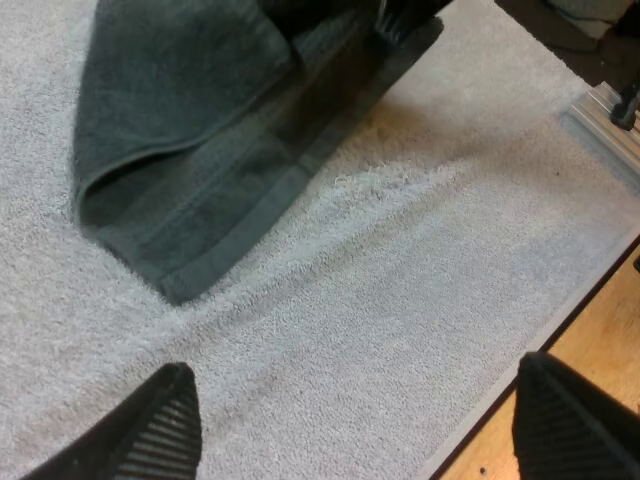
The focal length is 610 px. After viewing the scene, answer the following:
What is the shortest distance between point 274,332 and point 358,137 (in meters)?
0.187

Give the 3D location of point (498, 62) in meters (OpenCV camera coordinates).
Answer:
(0.162, -0.185, 0.601)

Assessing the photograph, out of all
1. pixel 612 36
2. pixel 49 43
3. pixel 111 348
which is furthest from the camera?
pixel 612 36

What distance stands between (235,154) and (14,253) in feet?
0.472

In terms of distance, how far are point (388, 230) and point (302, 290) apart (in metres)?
0.088

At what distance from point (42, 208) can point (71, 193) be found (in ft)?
0.063

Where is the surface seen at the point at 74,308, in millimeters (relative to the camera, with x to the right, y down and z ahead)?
(-140, 31, 333)

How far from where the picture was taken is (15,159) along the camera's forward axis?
370mm

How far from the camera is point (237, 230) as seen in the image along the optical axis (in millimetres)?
392

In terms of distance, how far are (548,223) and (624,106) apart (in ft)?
0.536

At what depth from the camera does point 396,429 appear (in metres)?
0.357

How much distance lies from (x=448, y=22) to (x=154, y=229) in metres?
0.393

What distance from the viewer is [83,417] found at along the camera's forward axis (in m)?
0.305

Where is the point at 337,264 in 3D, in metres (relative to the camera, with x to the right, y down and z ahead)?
(0.003, 0.009, 0.406)

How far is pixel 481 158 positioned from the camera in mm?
515

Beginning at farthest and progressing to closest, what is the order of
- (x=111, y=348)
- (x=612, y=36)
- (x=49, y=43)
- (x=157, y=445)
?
(x=612, y=36) > (x=49, y=43) > (x=111, y=348) > (x=157, y=445)

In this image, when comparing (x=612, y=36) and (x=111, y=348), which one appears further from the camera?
(x=612, y=36)

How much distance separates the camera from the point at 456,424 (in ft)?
1.221

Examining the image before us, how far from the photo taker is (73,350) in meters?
0.320

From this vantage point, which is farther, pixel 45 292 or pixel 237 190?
pixel 237 190

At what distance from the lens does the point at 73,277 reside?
34.2cm

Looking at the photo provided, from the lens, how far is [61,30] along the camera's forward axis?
0.438m

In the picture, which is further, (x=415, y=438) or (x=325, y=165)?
(x=325, y=165)
